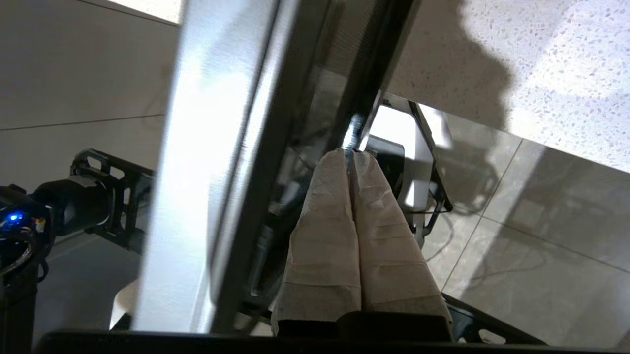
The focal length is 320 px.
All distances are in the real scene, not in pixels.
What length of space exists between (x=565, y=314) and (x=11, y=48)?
178.9 centimetres

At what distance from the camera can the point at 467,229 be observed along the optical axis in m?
1.121

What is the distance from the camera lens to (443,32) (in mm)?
302

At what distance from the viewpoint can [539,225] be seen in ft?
3.418

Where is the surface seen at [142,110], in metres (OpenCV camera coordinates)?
(-0.604, -0.236, 1.083)

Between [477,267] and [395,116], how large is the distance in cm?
68.7

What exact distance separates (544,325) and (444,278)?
381mm

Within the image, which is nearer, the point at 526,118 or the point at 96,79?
the point at 526,118

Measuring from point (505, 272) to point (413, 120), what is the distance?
2.297ft

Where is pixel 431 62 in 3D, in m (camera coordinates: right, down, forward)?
(0.115, -0.116, 0.313)

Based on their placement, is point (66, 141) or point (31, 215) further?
point (66, 141)

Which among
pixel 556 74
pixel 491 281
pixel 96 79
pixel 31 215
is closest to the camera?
pixel 556 74

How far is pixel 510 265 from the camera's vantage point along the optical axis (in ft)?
3.654

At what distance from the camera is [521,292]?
1132 mm

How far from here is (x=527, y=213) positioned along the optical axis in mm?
1040

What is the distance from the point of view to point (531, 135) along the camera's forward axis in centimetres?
30.6

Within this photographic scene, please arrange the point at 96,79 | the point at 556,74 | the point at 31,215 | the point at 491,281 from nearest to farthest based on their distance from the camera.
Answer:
the point at 556,74, the point at 31,215, the point at 96,79, the point at 491,281

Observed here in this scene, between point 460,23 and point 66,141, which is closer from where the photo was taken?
point 460,23

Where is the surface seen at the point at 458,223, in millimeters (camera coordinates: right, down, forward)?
(508, 161, 1125)

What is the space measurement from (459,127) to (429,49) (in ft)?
2.645

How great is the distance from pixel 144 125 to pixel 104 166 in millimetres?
699

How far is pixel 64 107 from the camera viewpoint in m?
0.844

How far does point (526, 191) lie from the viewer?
3.352 feet
